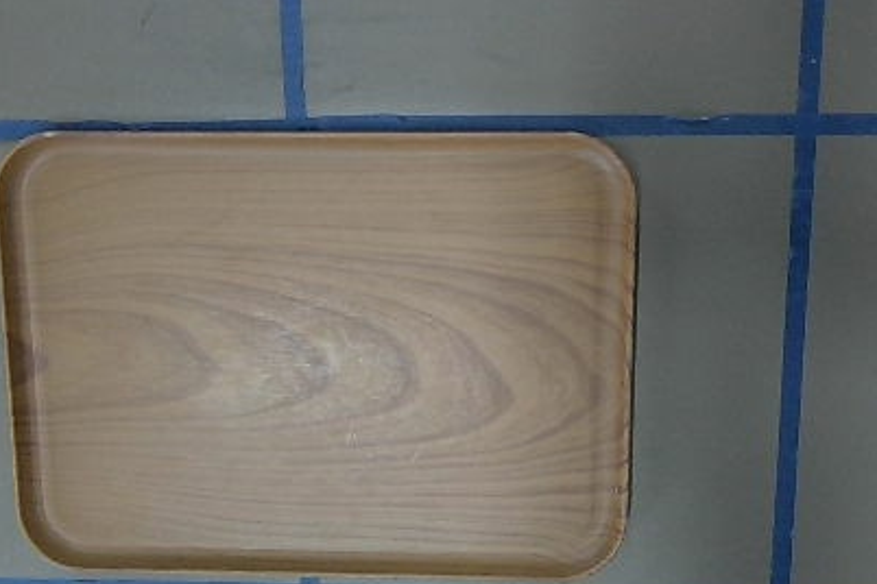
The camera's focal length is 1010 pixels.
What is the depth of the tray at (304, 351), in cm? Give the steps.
True span ≈ 31.2 cm
Opposite edges: (8, 353), (628, 356)
Apparent span = √((628 - 8)² + (356 - 353)²) = 620 px
Distance = focal length × true span / apparent span = 1010 × 31.2 / 620 = 50.8 cm
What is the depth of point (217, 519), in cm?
52.4
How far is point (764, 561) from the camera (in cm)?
51.7
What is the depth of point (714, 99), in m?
0.476
